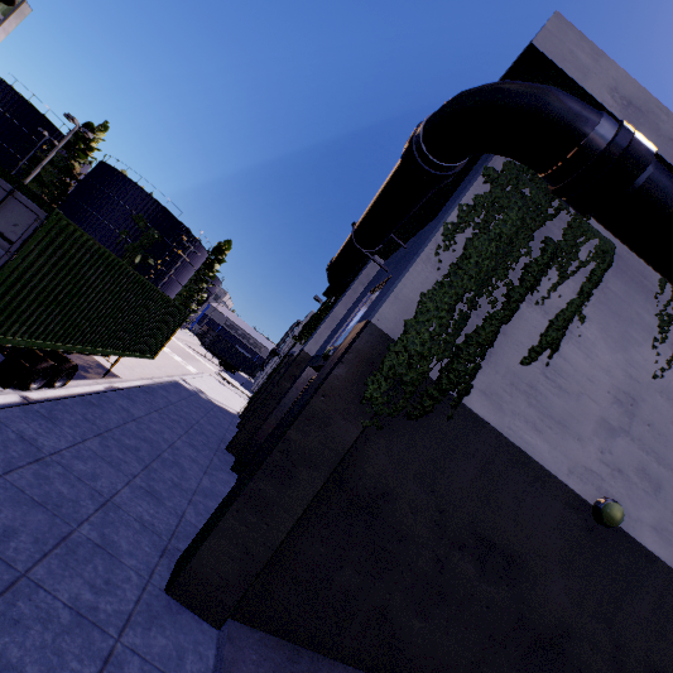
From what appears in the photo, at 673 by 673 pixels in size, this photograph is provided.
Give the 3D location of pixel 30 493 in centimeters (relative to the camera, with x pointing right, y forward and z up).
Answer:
(-429, 533, -220)

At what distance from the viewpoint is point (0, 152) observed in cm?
4833

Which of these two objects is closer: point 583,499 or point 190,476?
point 583,499

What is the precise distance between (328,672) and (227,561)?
7.68 feet

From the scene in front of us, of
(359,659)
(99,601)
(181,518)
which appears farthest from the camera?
(181,518)

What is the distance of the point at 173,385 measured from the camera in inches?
770

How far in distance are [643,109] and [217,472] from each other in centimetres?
1269

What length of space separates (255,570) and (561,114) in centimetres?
785

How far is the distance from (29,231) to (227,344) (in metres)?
52.8

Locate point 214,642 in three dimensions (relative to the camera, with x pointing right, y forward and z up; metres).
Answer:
(-1.68, 5.31, -4.17)

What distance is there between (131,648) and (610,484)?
25.7 ft

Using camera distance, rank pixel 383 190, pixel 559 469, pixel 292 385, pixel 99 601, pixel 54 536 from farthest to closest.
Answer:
pixel 292 385, pixel 383 190, pixel 559 469, pixel 54 536, pixel 99 601

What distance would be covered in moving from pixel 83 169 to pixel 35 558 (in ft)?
230

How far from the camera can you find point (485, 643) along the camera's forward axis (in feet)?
22.4

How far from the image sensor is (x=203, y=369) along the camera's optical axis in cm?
3992

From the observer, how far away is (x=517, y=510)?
7108 mm

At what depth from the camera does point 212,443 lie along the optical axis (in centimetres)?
1476

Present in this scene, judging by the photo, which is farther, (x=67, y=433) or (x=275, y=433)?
(x=67, y=433)

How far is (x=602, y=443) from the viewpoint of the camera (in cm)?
751

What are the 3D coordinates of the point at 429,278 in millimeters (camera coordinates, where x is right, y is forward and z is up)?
(1461, 6595, 920)

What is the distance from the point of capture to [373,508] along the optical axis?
6640 mm

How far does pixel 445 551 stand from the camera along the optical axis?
22.3 ft

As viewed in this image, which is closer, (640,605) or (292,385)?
(640,605)
